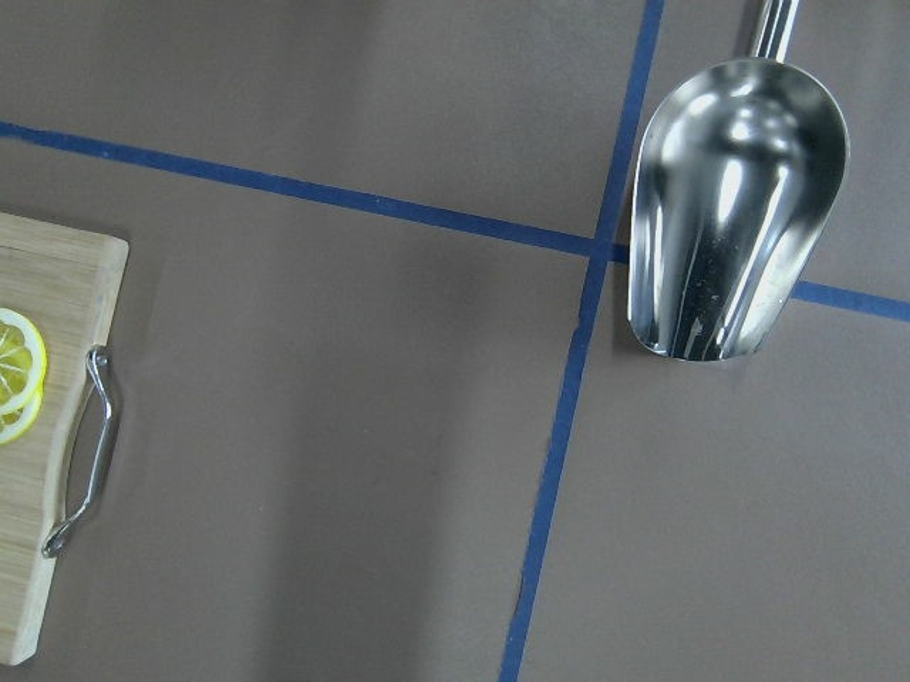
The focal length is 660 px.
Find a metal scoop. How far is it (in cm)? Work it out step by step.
Location: (744, 155)
Opposite edges: (661, 355), (782, 63)
Apparent size = sqrt((782 - 661)^2 + (355 - 63)^2) = 316 px
Real size ≈ 15.0 cm
Distance = focal length * real size / apparent size = 660 * 15.0 / 316 = 31.3 cm
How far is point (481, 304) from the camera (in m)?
0.361
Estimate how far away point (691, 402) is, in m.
0.352
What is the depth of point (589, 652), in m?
0.350
